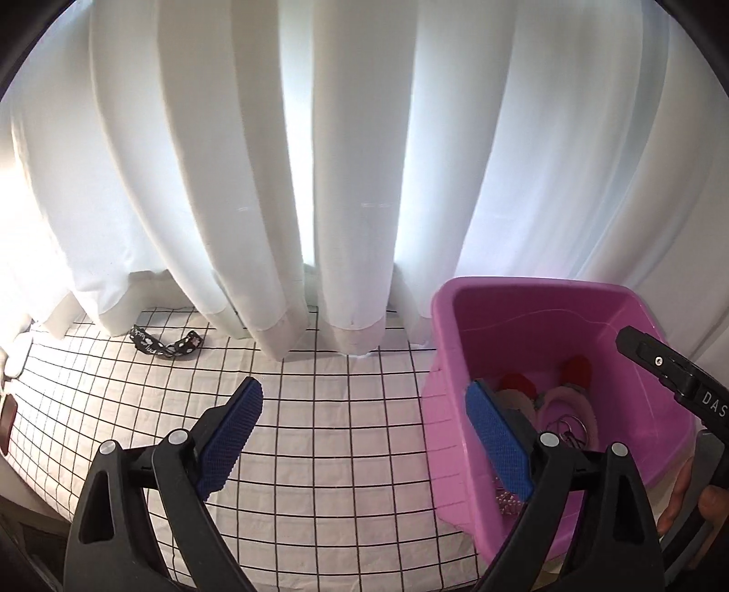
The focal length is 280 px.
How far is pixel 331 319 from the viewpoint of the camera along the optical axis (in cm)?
34.6

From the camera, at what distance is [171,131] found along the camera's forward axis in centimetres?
15.3

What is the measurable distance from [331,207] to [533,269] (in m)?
0.276

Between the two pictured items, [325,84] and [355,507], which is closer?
[325,84]

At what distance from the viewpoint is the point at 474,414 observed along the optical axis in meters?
0.101

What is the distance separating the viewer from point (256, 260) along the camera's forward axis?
278 mm

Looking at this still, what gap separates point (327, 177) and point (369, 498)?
1.117 ft

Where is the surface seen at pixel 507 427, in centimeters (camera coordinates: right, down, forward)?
(4.7, 4.1, 7.7)

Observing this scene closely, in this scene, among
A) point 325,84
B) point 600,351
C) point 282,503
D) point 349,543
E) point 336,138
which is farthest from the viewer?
point 600,351

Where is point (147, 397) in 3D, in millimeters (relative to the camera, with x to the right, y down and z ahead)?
(-338, 146, 319)

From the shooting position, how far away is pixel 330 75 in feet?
0.474

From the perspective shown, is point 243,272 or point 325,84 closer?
point 325,84

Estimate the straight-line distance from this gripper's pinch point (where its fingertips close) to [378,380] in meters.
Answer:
0.263

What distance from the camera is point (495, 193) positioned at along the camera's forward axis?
0.920 ft

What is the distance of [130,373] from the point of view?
33.9cm

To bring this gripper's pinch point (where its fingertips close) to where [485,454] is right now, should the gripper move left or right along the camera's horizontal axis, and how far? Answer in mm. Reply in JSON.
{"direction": "right", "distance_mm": 76}

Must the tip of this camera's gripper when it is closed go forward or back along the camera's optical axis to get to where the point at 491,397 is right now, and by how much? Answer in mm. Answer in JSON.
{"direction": "back", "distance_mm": 37}

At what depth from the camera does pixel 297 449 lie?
12.16 inches

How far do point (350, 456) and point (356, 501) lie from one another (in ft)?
0.196

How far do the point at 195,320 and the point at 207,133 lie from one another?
35.1 centimetres

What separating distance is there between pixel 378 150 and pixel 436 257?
14.5 cm

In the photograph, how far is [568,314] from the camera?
0.971ft

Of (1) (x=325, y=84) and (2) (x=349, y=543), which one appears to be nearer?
(1) (x=325, y=84)

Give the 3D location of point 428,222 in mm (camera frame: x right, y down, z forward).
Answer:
(70, -88, 289)

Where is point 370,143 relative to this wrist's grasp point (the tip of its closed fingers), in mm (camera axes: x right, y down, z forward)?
(5, -160, 62)

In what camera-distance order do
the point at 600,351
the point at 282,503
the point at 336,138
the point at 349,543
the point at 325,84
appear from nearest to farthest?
the point at 325,84 → the point at 336,138 → the point at 349,543 → the point at 282,503 → the point at 600,351

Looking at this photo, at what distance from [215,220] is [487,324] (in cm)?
29.9
